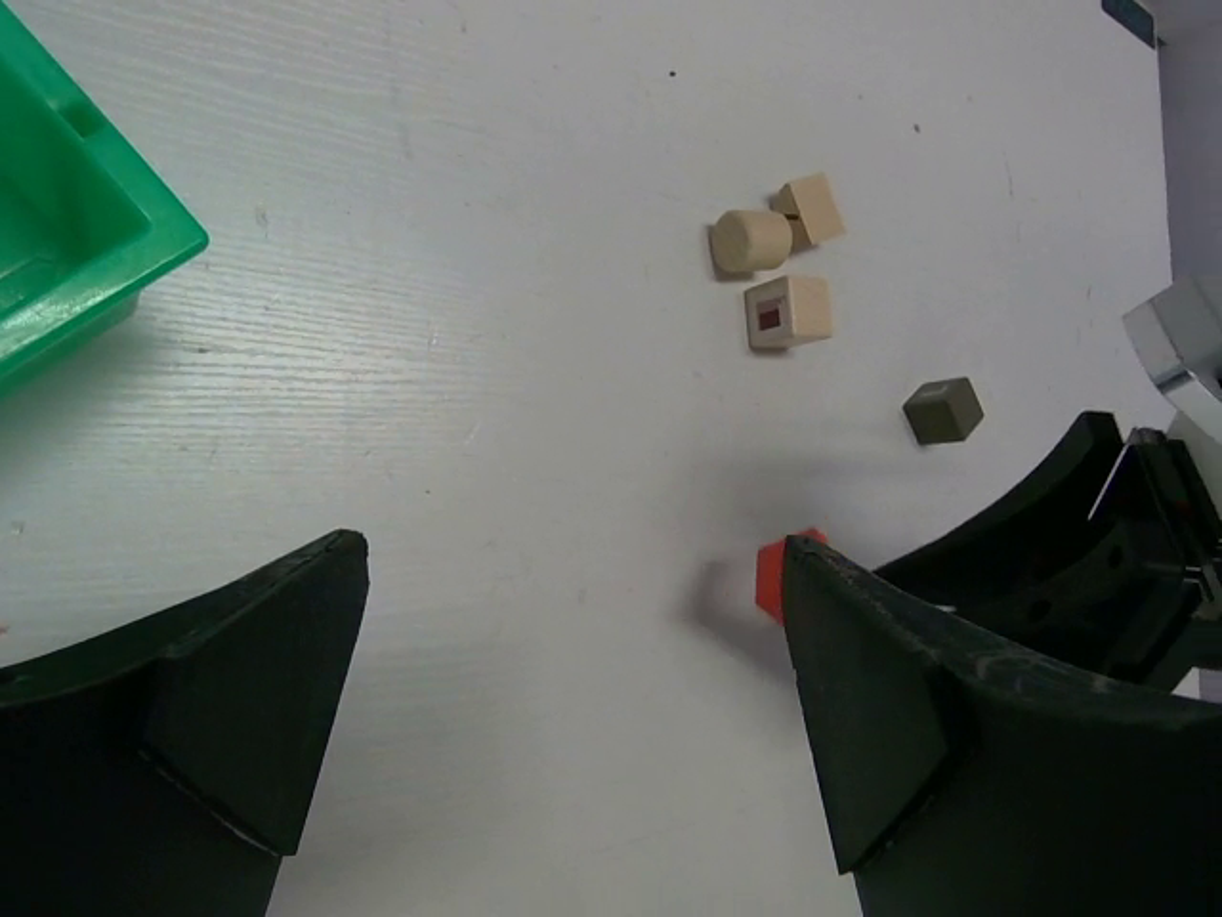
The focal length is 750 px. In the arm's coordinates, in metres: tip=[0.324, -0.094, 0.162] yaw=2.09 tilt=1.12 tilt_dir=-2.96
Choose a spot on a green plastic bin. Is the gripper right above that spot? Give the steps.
Green plastic bin: at (96, 228)
Spot straight below the gripper: (352, 555)
Gap right in the picture ≈ -0.085 m
Gap up in the picture ≈ 0.085 m
Picture right, in the arm's axes = (cos(yaw), sin(yaw)) = (cos(2.09), sin(2.09)) = (-0.496, 0.868)
Picture up, in the arm's axes = (-sin(yaw), cos(yaw)) = (-0.868, -0.496)
Move = gap right · picture right + gap up · picture up = -0.085 · (-0.496, 0.868) + 0.085 · (-0.868, -0.496) = (-0.032, -0.116) m
Goal = tip + move = (0.324, -0.094) + (-0.032, -0.116) = (0.292, -0.210) m
Distance to move = √((-0.032)² + (-0.116)²) = 0.120 m
Lined up (within 0.02 m)? 0.120 ≥ 0.02, so no
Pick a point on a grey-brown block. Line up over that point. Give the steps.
Grey-brown block: at (944, 411)
Spot straight below the gripper: (352, 555)
Gap right in the picture ≈ 0.325 m
Gap up in the picture ≈ 0.085 m
Picture right, in the arm's axes = (cos(yaw), sin(yaw)) = (cos(2.09), sin(2.09)) = (-0.496, 0.868)
Picture up, in the arm's axes = (-sin(yaw), cos(yaw)) = (-0.868, -0.496)
Move = gap right · picture right + gap up · picture up = 0.325 · (-0.496, 0.868) + 0.085 · (-0.868, -0.496) = (-0.235, 0.240) m
Goal = tip + move = (0.324, -0.094) + (-0.235, 0.240) = (0.089, 0.146) m
Distance to move = √((-0.235)² + 0.240²) = 0.336 m
Lined up before the move (within 0.02 m)? 0.336 ≥ 0.02, so no
